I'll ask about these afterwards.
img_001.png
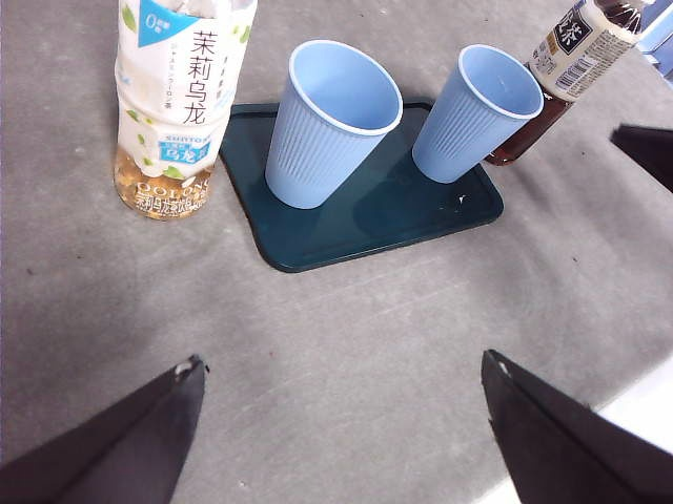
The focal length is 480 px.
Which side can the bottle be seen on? right
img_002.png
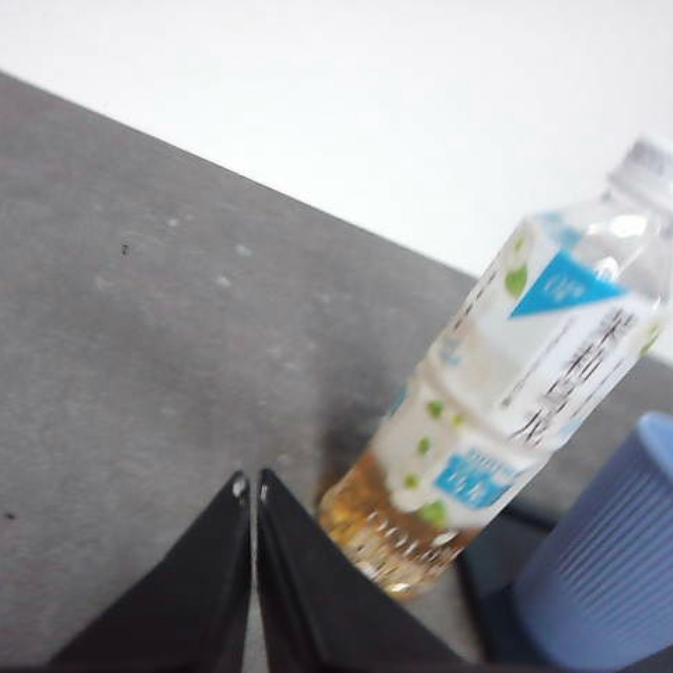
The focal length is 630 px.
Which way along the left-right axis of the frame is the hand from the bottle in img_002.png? left
